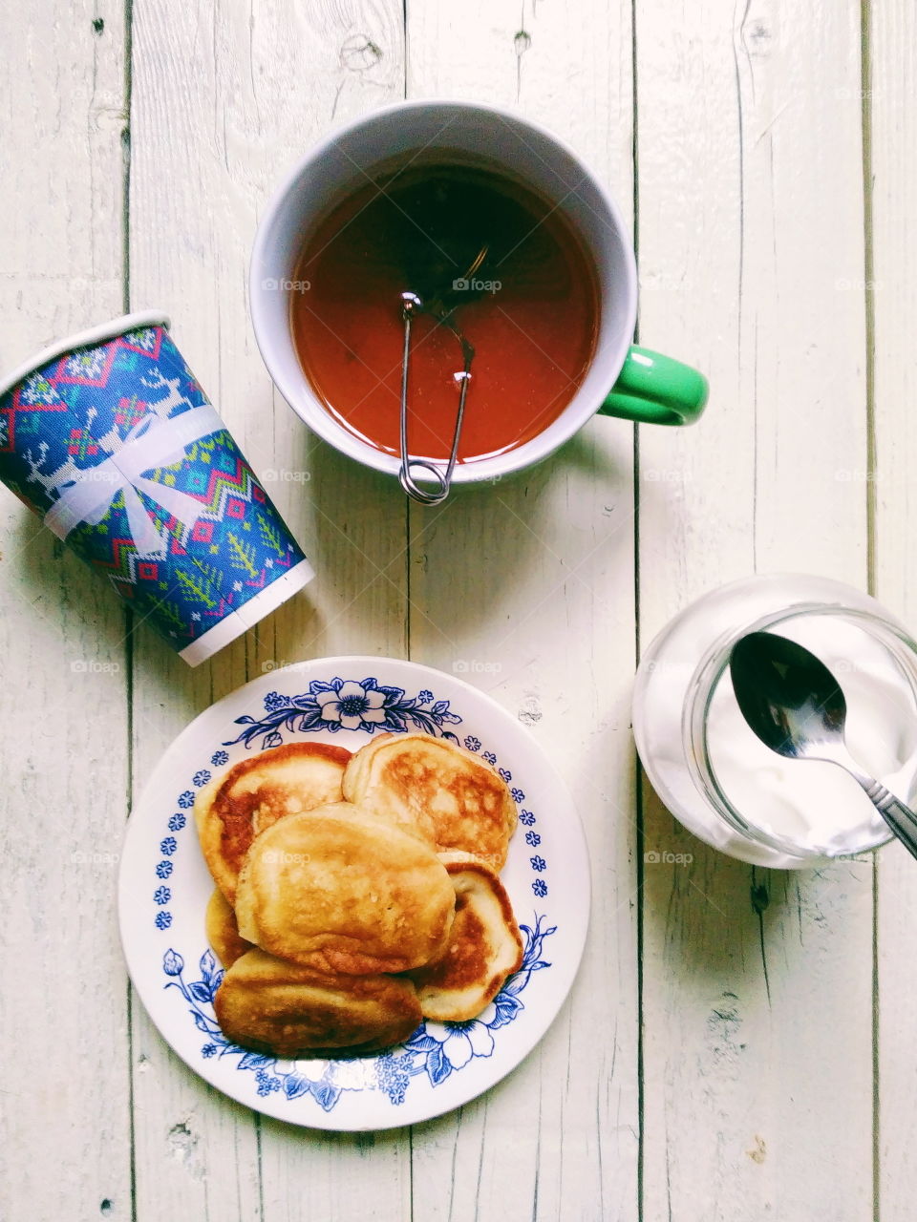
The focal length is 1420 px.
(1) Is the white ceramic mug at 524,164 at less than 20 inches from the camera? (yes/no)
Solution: Yes.
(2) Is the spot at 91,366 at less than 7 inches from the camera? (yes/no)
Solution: No.
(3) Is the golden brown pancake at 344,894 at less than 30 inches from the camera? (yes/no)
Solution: Yes.
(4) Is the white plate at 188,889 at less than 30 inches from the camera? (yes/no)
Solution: Yes.
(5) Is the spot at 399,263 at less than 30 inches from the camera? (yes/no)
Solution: Yes.
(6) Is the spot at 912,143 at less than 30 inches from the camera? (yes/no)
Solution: Yes.
